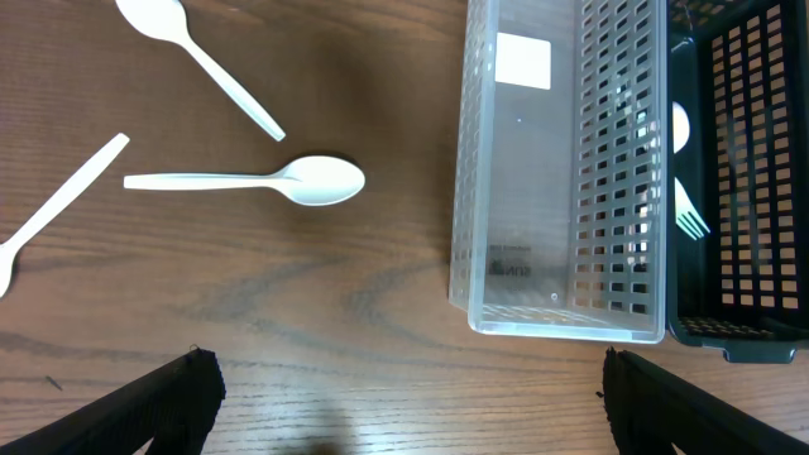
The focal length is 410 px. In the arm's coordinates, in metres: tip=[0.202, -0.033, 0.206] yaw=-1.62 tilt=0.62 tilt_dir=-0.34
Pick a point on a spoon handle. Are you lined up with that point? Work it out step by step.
Spoon handle: at (231, 87)
Going straight down, the gripper lands at: (346, 310)
Error right in the picture: about -0.090 m
Error up in the picture: about 0.164 m
Picture right, in the arm's axes = (cos(yaw), sin(yaw)) = (cos(-1.62), sin(-1.62)) = (-0.049, -0.999)
Picture up, in the arm's axes = (-sin(yaw), cos(yaw)) = (0.999, -0.049)
Move = error right * picture right + error up * picture up = -0.090 * (-0.049, -0.999) + 0.164 * (0.999, -0.049) = (0.168, 0.082) m
Target = tip + move = (0.202, -0.033) + (0.168, 0.082) = (0.370, 0.049) m
Length of the move = sqrt(0.168^2 + 0.082^2) = 0.187 m
Lined up (within 0.02 m)? 0.187 >= 0.02, so no
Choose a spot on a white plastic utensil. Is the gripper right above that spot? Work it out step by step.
White plastic utensil: at (321, 181)
Going straight down, the gripper lands at: (346, 310)
Error right in the picture: about -0.022 m
Error up in the picture: about 0.095 m
Picture right, in the arm's axes = (cos(yaw), sin(yaw)) = (cos(-1.62), sin(-1.62)) = (-0.049, -0.999)
Picture up, in the arm's axes = (-sin(yaw), cos(yaw)) = (0.999, -0.049)
Move = error right * picture right + error up * picture up = -0.022 * (-0.049, -0.999) + 0.095 * (0.999, -0.049) = (0.096, 0.017) m
Target = tip + move = (0.202, -0.033) + (0.096, 0.017) = (0.298, -0.016) m
Length of the move = sqrt(0.096^2 + 0.017^2) = 0.097 m
Lined up (within 0.02 m)? 0.097 >= 0.02, so no
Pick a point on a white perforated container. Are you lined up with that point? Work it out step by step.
White perforated container: at (560, 221)
Going straight down, the gripper lands at: (346, 310)
Error right in the picture: about 0.177 m
Error up in the picture: about 0.074 m
Picture right, in the arm's axes = (cos(yaw), sin(yaw)) = (cos(-1.62), sin(-1.62)) = (-0.049, -0.999)
Picture up, in the arm's axes = (-sin(yaw), cos(yaw)) = (0.999, -0.049)
Move = error right * picture right + error up * picture up = 0.177 * (-0.049, -0.999) + 0.074 * (0.999, -0.049) = (0.065, -0.180) m
Target = tip + move = (0.202, -0.033) + (0.065, -0.180) = (0.267, -0.213) m
Length of the move = sqrt(0.065^2 + (-0.180)^2) = 0.191 m
Lined up (within 0.02 m)? 0.191 >= 0.02, so no
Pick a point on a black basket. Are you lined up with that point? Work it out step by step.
Black basket: at (737, 305)
Going straight down, the gripper lands at: (346, 310)
Error right in the picture: about 0.313 m
Error up in the picture: about 0.005 m
Picture right, in the arm's axes = (cos(yaw), sin(yaw)) = (cos(-1.62), sin(-1.62)) = (-0.049, -0.999)
Picture up, in the arm's axes = (-sin(yaw), cos(yaw)) = (0.999, -0.049)
Move = error right * picture right + error up * picture up = 0.313 * (-0.049, -0.999) + 0.005 * (0.999, -0.049) = (-0.010, -0.313) m
Target = tip + move = (0.202, -0.033) + (-0.010, -0.313) = (0.192, -0.346) m
Length of the move = sqrt((-0.010)^2 + (-0.313)^2) = 0.313 m
Lined up (within 0.02 m)? 0.313 >= 0.02, so no
